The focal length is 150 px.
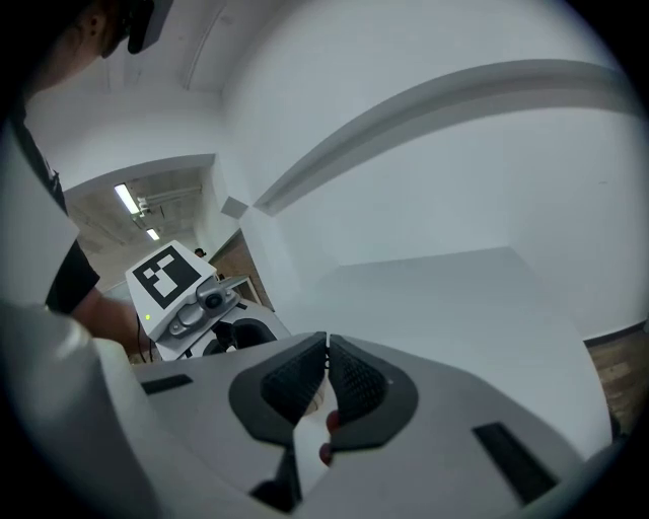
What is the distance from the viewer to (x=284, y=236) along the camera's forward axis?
1.49 m

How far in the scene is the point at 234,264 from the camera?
9.448 ft

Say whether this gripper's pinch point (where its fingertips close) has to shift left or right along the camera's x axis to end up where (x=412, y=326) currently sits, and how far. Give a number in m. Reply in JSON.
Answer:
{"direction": "right", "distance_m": 0.242}

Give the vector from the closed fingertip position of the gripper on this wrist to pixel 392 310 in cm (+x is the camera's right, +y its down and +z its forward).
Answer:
(22.7, 11.5, 35.6)

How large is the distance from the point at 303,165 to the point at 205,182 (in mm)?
2717

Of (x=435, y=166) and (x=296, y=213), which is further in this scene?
(x=296, y=213)

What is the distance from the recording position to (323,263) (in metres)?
1.27

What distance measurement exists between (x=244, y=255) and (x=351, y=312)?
2375 mm

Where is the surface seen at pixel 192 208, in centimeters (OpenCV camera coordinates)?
(-381.3, -146.5, 347.0)

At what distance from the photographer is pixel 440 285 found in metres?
0.47

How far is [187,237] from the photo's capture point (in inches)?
163.94

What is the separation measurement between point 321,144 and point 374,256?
2.465 feet

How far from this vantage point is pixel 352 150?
2.605ft

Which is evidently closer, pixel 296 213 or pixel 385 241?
pixel 385 241

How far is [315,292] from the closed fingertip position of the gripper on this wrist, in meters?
0.76

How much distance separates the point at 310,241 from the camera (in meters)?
1.28

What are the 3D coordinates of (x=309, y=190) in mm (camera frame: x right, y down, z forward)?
(-116, -521, 1092)

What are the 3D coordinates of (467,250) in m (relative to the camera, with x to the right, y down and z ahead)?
(0.707, -0.042, 0.598)

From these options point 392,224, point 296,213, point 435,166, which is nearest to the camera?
point 435,166

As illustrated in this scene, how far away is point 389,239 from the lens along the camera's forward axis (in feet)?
2.82

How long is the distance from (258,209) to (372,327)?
1.46 metres

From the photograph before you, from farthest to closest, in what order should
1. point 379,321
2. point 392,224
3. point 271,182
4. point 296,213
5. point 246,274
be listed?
point 246,274
point 296,213
point 271,182
point 392,224
point 379,321

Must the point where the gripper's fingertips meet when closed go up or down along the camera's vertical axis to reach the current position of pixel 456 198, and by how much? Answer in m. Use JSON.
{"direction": "up", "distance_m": 0.341}

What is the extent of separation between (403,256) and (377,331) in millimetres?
576

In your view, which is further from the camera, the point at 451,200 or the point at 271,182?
the point at 271,182

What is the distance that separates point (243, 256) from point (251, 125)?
198.7 cm

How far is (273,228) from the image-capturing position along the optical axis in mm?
1508
